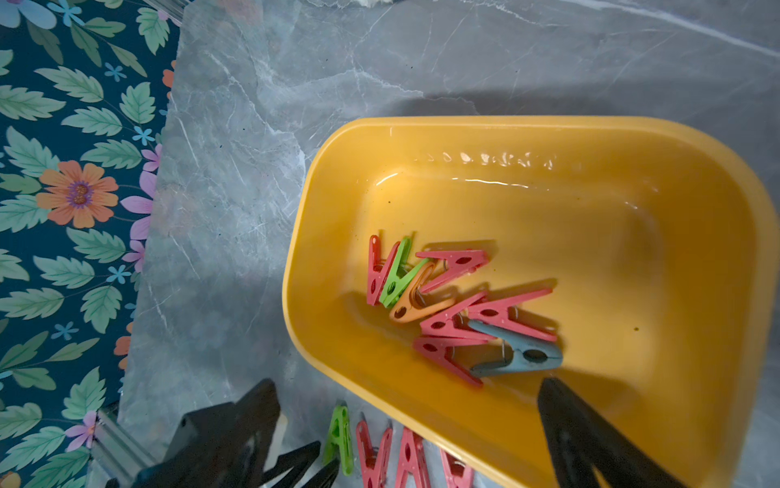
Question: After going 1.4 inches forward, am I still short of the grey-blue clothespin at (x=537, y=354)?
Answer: yes

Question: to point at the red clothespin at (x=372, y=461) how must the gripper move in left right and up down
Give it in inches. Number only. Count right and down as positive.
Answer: -0.9, 6.5

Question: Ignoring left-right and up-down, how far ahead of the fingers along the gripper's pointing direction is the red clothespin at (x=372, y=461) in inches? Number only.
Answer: 2.4

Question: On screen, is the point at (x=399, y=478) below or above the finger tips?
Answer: below

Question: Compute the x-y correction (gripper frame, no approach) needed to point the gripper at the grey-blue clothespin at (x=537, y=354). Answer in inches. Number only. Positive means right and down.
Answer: 3.4, 2.0

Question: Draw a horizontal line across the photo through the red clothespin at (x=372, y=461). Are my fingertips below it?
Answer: no

